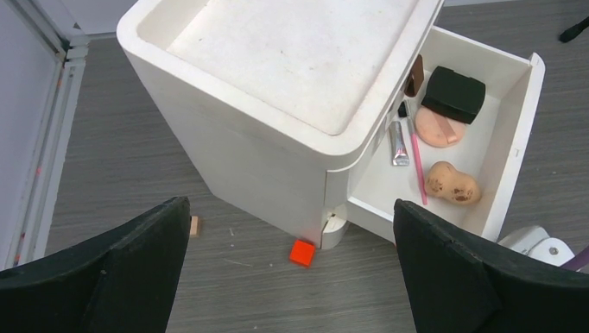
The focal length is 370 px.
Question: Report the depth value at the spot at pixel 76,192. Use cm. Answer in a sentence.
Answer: By my estimate, the spot at pixel 76,192 is 51.7 cm from the camera.

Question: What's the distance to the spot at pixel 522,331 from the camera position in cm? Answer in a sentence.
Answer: Relative to the camera, the spot at pixel 522,331 sits at a depth of 6.6 cm.

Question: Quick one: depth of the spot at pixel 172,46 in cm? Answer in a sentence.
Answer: The spot at pixel 172,46 sits 30.8 cm from the camera.

